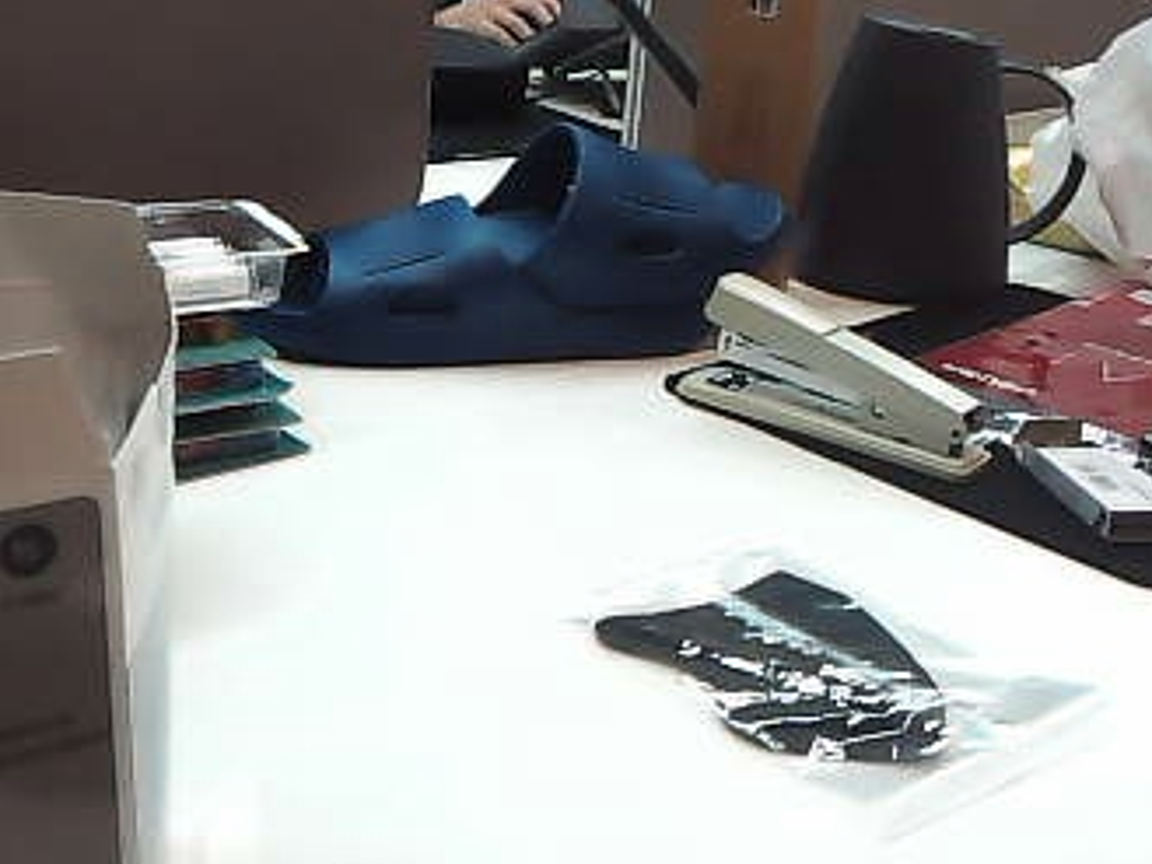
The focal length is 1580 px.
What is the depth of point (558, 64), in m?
1.68
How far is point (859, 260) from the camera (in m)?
1.04
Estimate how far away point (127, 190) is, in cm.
89.3
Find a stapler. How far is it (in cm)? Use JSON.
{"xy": [793, 372], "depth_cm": 80.3}
